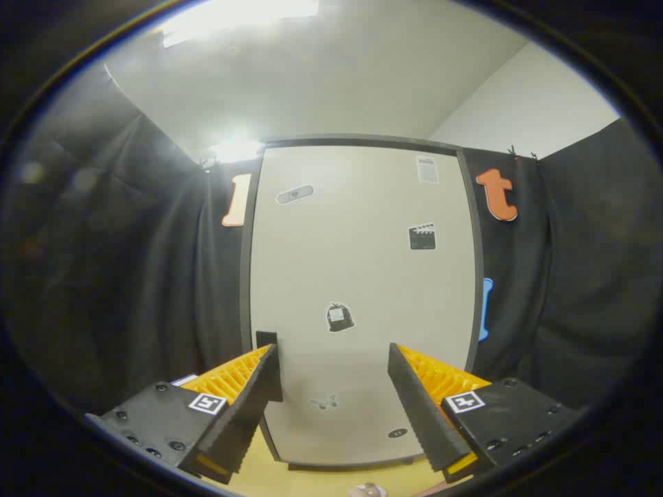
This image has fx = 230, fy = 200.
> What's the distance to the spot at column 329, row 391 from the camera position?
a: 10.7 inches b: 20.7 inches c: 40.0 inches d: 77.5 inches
a
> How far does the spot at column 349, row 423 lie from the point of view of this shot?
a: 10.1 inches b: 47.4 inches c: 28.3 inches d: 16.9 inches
a
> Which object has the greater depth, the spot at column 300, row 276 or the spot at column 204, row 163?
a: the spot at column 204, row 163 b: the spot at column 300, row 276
a
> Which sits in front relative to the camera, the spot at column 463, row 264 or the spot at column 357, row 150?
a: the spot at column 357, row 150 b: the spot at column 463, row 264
b
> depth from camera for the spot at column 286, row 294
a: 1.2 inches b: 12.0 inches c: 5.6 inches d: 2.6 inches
b
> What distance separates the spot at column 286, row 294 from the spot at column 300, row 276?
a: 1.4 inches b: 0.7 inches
a
